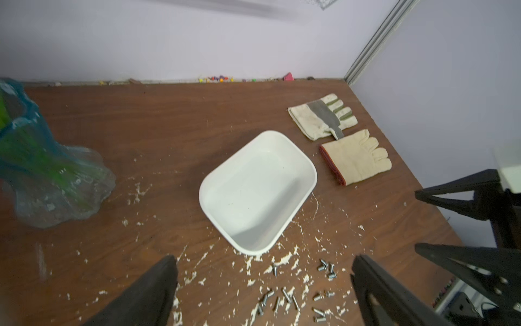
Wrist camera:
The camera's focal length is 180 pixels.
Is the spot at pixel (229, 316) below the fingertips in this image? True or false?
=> true
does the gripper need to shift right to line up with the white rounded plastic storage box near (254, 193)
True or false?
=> false
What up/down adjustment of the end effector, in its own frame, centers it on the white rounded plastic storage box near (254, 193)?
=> down: 0.157 m
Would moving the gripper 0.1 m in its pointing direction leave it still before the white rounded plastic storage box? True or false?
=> true
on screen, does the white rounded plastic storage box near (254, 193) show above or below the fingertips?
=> above
